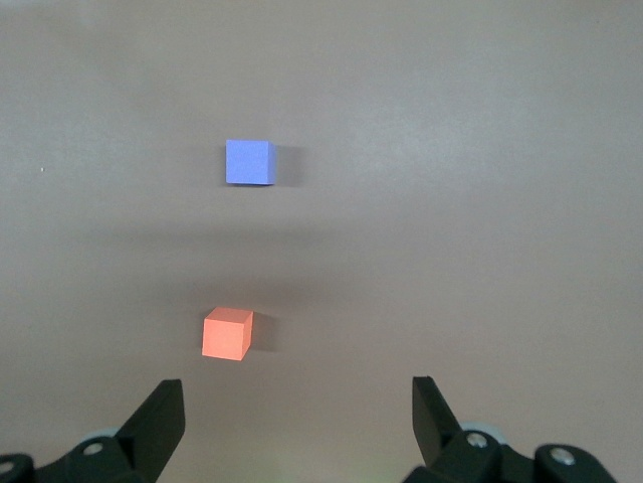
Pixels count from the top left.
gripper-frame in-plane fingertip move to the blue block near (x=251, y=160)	left: 8.6 centimetres and up: 13.0 centimetres
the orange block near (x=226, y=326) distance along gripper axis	41.4 centimetres
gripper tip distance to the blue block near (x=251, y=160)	42.7 centimetres
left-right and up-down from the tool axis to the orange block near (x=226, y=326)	left: 13.3 centimetres and down: 11.5 centimetres
